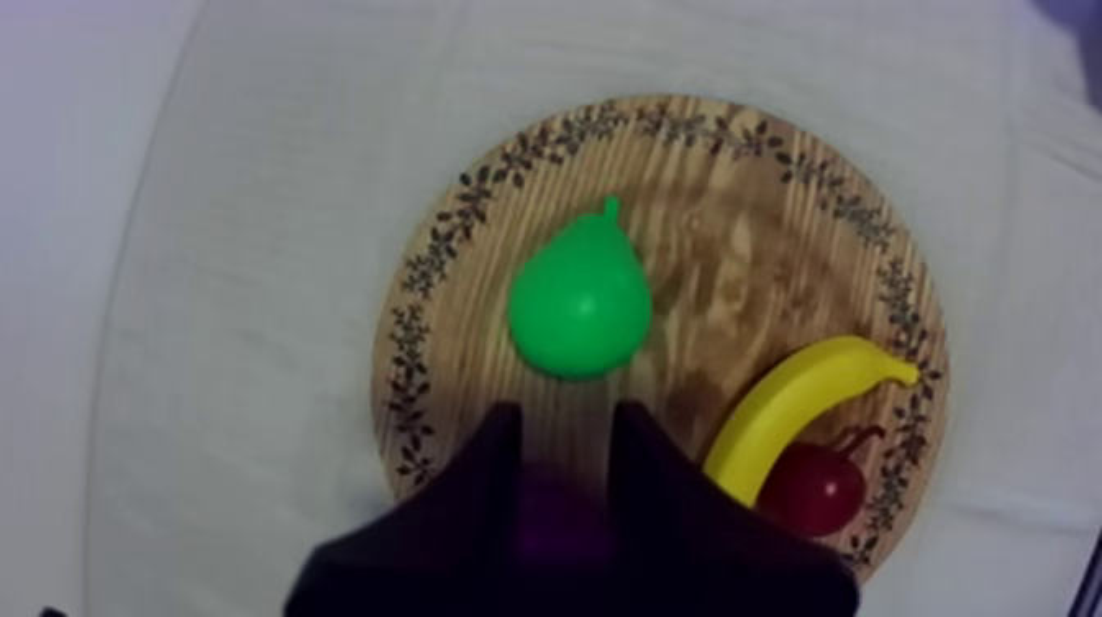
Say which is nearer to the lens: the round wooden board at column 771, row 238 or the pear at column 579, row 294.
pear
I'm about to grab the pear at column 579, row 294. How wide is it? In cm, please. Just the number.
6.9
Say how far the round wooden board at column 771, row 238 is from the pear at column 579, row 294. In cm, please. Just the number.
12.5
